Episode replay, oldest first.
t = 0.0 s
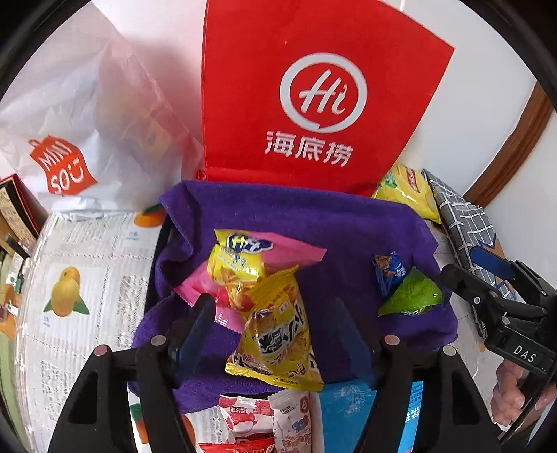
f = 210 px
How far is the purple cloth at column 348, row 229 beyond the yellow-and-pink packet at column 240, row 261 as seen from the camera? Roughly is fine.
about 5 inches
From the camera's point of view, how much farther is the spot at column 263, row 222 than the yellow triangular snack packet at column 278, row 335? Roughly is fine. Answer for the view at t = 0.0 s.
about 6 inches
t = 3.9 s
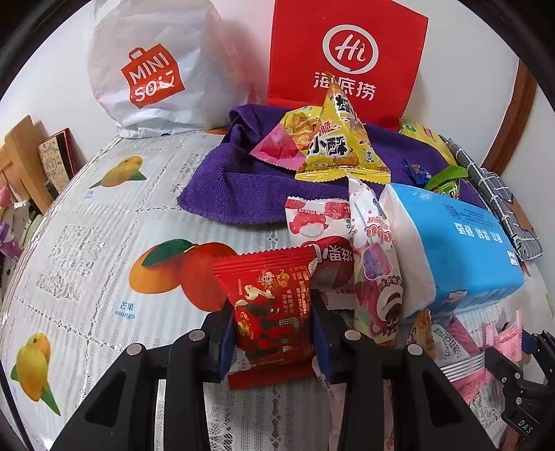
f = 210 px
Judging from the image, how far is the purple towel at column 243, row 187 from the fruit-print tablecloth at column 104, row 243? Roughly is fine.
about 5 inches
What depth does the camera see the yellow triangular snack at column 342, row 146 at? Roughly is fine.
about 5 inches
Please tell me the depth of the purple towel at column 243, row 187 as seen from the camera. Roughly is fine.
about 6 inches
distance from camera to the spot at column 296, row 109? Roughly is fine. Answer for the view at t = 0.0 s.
about 7 inches
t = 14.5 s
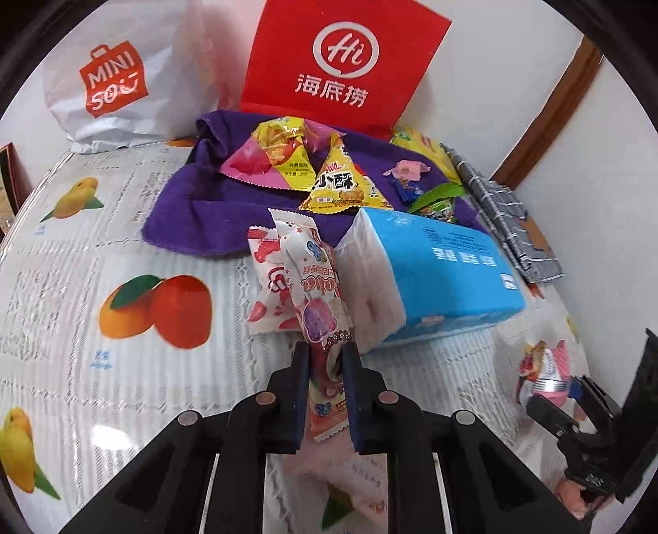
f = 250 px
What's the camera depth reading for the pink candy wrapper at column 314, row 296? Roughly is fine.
about 5 inches
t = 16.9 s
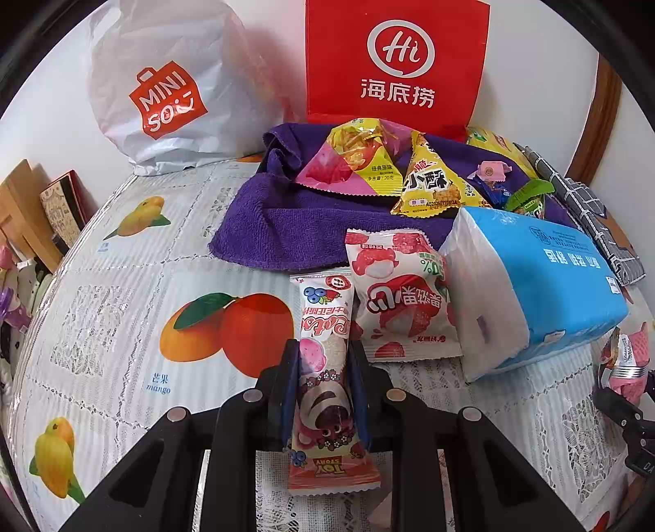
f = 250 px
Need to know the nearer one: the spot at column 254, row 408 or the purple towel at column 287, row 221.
the spot at column 254, row 408
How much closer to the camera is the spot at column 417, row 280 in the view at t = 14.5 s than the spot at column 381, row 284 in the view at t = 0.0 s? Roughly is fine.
3 inches
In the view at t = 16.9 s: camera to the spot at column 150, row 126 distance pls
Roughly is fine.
about 8 inches
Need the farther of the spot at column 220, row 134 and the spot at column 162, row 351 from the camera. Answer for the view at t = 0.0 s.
the spot at column 220, row 134
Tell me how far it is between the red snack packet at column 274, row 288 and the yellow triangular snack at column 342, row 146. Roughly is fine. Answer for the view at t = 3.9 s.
about 4 inches
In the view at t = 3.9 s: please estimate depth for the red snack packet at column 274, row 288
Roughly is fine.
about 4 inches
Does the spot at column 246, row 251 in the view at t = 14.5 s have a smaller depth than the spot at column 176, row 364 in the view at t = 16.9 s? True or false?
false
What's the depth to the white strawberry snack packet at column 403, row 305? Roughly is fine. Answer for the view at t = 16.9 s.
about 5 inches
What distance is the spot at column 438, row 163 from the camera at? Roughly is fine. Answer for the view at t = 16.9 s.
about 6 inches
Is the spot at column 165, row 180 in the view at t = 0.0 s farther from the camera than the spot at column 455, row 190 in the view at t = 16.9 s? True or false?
true
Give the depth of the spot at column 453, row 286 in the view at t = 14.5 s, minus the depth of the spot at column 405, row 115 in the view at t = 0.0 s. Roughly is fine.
-1 inch
